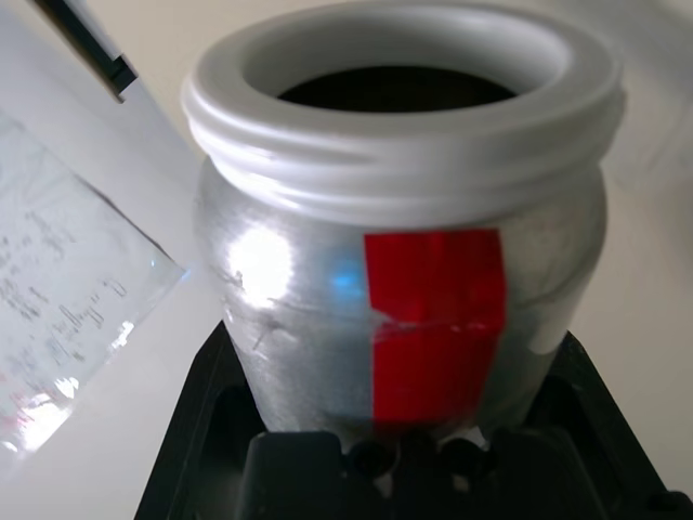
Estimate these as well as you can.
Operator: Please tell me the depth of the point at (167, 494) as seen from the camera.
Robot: 66 millimetres
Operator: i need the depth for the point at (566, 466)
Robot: 60 millimetres
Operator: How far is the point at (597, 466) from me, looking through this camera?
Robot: 70 millimetres
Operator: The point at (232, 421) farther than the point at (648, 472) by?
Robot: 20 millimetres
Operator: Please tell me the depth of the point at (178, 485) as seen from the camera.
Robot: 68 millimetres
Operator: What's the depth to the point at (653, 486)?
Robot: 64 millimetres
